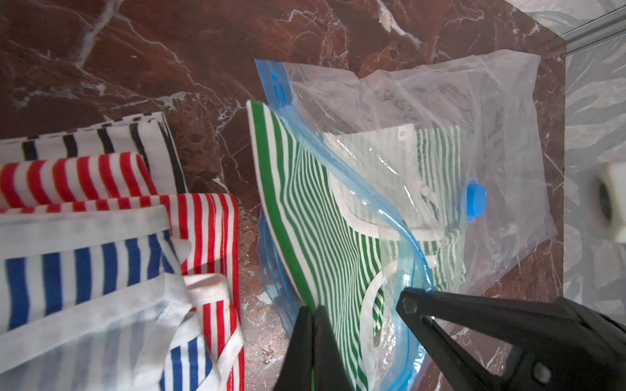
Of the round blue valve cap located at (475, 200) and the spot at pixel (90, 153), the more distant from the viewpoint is the round blue valve cap located at (475, 200).
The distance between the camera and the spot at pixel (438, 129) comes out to 10.8 in.
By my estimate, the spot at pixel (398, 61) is 9.9 in from the camera.
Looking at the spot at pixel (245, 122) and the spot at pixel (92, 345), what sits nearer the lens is the spot at pixel (92, 345).
